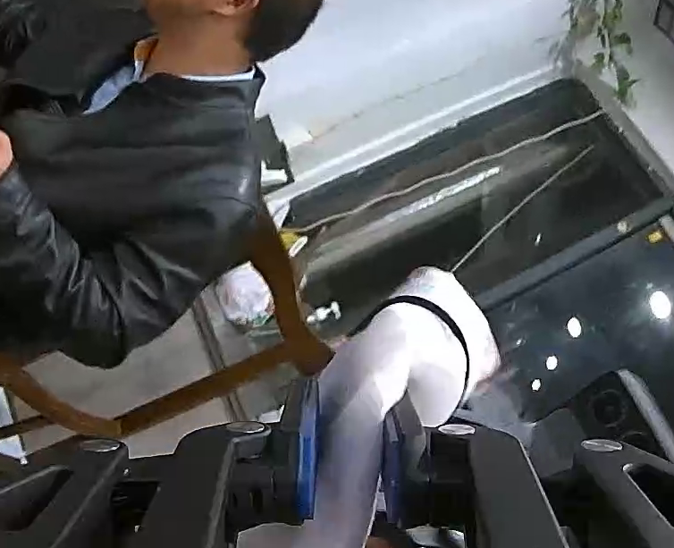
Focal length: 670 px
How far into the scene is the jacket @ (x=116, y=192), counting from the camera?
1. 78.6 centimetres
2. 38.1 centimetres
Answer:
1
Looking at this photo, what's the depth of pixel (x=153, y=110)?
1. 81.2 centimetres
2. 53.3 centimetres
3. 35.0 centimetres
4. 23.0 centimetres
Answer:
1
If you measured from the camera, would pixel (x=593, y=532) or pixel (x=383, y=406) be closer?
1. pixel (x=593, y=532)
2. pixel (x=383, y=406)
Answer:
1
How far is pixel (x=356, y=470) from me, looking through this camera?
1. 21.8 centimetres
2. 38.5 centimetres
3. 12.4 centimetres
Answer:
3
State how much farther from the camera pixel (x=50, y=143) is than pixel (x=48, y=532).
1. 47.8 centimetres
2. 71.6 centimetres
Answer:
2
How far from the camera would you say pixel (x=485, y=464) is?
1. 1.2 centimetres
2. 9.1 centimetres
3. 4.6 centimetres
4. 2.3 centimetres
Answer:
2
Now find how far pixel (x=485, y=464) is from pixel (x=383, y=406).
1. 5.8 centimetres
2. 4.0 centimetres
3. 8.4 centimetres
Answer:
2
